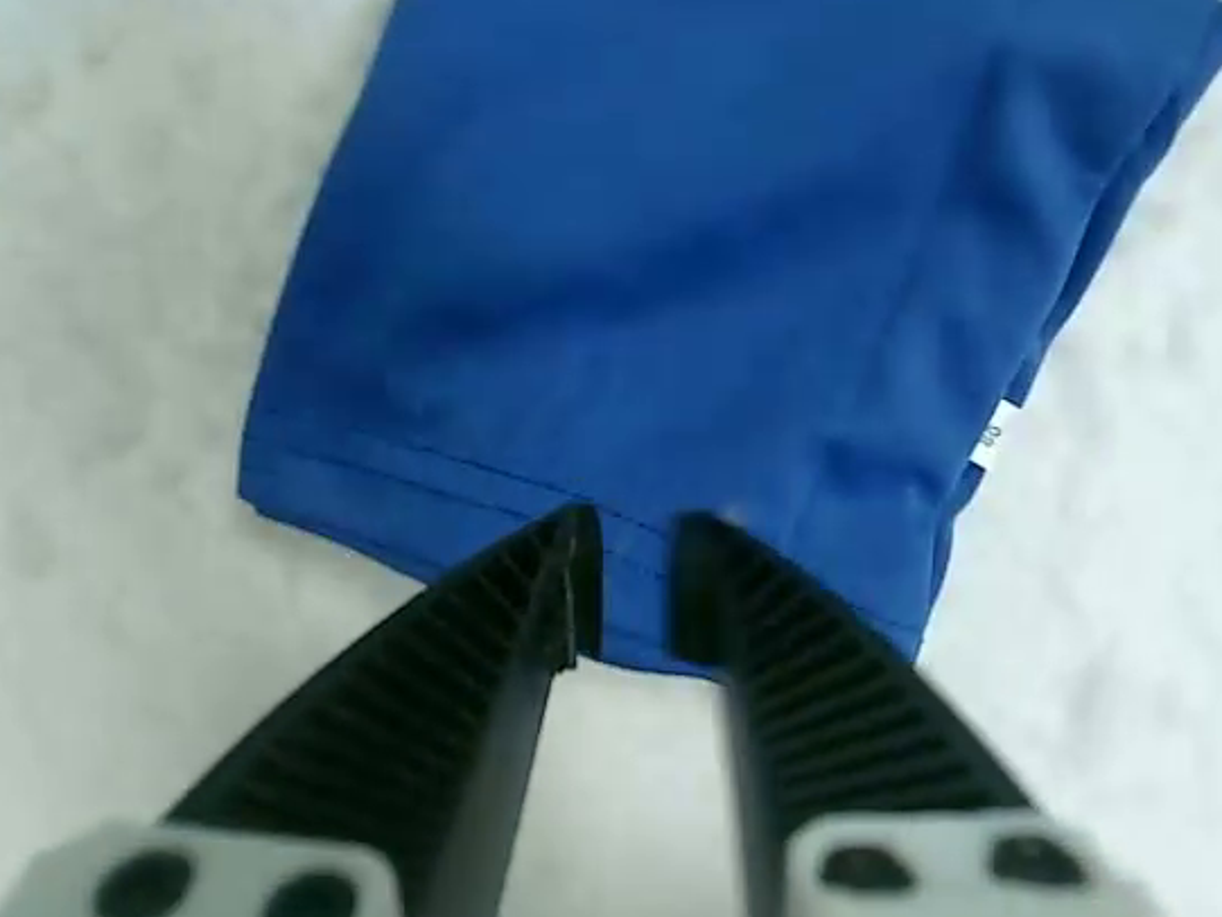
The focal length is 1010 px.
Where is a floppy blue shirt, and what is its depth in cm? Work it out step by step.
Location: (737, 172)
Edge pixels: (367, 83), (1036, 367)
Size in the image = √((1036 - 367)² + (367 - 83)²) = 727 px
Real size ≈ 15.2 cm
Distance = focal length × real size / size in the image = 1010 × 15.2 / 727 = 21.1 cm
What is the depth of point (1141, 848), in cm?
21.9
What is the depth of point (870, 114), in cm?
20.2
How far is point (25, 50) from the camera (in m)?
0.24
